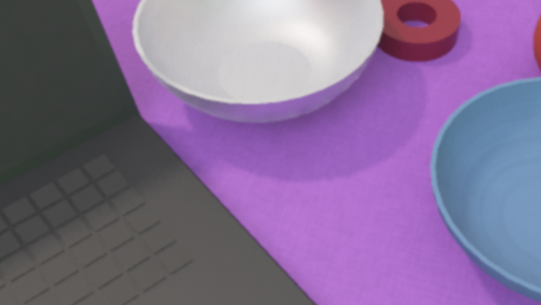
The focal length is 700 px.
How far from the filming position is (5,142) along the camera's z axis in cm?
47.3

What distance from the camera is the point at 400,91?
20.98 inches

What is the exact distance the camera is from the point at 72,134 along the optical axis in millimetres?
496

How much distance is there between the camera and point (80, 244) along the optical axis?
1.462 feet

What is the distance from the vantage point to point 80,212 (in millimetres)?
464

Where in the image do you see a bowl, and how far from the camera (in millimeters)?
[258,31], 581 millimeters

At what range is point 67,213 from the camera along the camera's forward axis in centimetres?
46.2
